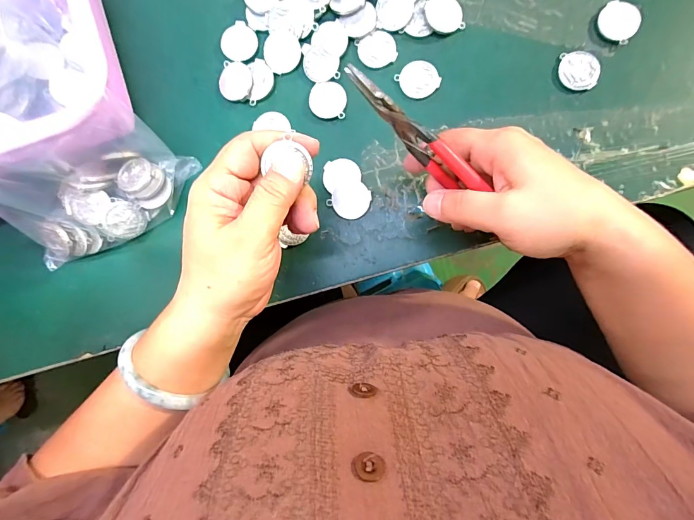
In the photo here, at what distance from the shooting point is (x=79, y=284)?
1.025ft

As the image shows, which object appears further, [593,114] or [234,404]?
[593,114]

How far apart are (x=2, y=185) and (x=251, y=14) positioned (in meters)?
0.221

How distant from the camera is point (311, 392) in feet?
0.610

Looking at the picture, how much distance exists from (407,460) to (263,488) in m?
0.062

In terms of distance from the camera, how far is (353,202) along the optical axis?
0.291 m

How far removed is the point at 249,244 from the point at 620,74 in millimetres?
303

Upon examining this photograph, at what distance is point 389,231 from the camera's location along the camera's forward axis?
292 mm

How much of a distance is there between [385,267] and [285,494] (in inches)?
7.09

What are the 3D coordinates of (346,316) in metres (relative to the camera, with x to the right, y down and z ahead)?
(0.000, 0.050, 0.323)

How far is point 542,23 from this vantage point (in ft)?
0.960

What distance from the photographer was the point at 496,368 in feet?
0.625

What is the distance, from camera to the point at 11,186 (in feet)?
0.865

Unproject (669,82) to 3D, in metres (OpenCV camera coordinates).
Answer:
(0.242, -0.132, 0.277)

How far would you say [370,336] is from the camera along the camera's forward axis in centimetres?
28.7

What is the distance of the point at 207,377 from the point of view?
0.777 feet

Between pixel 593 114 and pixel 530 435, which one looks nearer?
pixel 530 435

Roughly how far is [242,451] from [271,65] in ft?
0.924

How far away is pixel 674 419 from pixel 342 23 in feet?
1.108

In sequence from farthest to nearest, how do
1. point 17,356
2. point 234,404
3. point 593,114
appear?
point 17,356, point 593,114, point 234,404

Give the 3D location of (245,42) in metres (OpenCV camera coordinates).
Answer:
(-0.081, -0.175, 0.313)

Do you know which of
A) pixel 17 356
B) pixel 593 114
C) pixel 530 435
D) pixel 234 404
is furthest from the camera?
pixel 17 356

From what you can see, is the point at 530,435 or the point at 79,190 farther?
the point at 79,190
